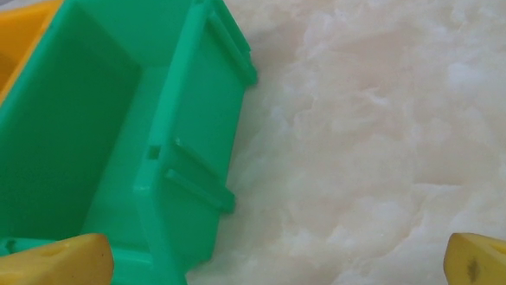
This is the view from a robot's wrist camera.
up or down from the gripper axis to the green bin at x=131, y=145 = down
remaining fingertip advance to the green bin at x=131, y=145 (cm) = 14.9
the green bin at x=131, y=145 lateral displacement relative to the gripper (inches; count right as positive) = -4.2
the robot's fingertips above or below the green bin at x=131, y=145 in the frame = below
